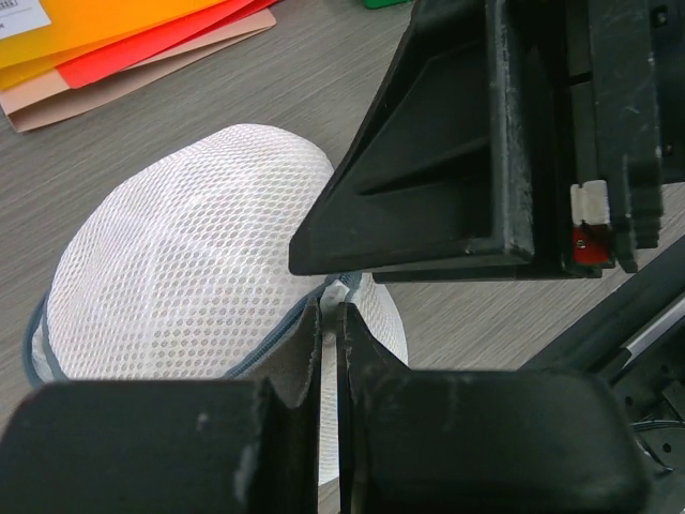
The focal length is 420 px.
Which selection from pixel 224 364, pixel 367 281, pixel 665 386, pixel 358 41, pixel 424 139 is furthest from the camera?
pixel 358 41

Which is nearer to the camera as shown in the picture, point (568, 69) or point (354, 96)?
point (568, 69)

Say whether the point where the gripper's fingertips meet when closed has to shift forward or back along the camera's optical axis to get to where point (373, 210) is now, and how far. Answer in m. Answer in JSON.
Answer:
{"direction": "back", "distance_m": 0.028}

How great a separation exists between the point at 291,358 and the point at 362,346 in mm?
17

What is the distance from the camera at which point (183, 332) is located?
0.16 metres

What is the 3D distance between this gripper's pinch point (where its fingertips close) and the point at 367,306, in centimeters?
3.1

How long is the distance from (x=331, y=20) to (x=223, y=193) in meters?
0.29

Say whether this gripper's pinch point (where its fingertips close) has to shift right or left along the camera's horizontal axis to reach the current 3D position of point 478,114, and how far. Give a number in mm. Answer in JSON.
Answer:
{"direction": "right", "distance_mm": 37}

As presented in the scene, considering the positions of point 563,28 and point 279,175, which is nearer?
point 563,28

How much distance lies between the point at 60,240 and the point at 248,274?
25.0 centimetres

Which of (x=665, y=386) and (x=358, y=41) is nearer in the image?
(x=665, y=386)

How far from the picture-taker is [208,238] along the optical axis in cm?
16.6

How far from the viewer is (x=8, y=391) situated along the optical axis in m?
0.29

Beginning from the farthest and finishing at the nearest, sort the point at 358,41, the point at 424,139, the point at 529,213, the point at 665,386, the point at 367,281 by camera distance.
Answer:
the point at 358,41 > the point at 665,386 > the point at 367,281 > the point at 424,139 > the point at 529,213

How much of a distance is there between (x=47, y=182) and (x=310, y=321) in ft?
1.06

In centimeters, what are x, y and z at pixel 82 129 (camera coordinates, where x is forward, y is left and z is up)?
(34.7, 21.7, 10.9)

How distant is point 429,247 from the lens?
0.10m

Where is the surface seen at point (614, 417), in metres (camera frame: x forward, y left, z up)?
(0.032, -0.021, -0.012)

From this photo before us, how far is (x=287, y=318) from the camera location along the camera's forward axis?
0.15 metres

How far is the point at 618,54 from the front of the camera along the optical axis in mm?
83

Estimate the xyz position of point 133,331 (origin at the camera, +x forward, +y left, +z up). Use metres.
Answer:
(0.166, 0.084, -0.029)

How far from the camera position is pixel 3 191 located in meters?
0.33

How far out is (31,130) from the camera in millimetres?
343

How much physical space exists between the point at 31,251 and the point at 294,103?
0.789 ft

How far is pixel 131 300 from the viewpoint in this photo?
171 mm

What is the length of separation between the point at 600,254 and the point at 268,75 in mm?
340

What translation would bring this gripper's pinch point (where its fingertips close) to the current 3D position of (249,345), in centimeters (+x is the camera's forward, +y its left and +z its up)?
(0.1, 3.0, -1.3)
